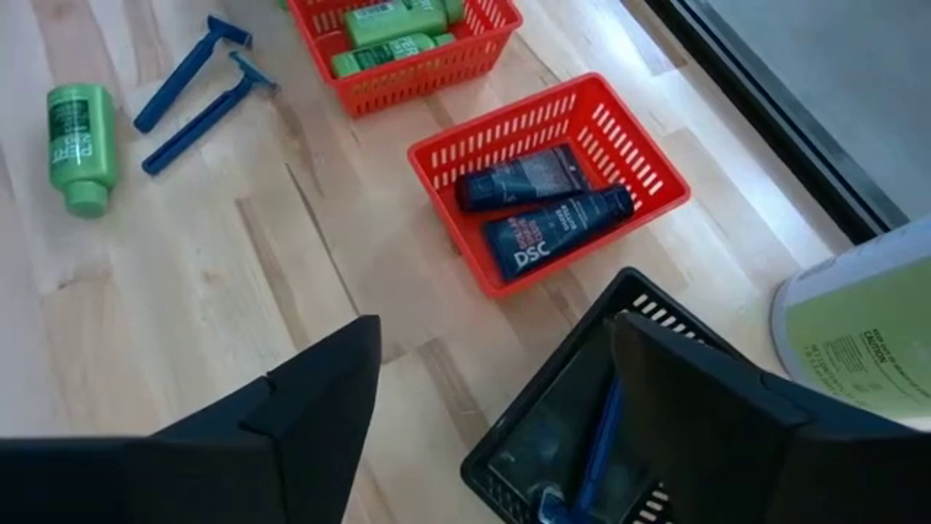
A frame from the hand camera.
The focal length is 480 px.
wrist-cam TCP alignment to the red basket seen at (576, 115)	right: 74mm, up: 32mm
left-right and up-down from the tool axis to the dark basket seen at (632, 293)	right: 93mm, down: 66mm
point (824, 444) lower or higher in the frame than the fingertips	lower
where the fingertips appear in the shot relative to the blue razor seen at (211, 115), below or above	below
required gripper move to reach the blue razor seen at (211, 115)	left: 201mm, up: 33mm, forward: 274mm
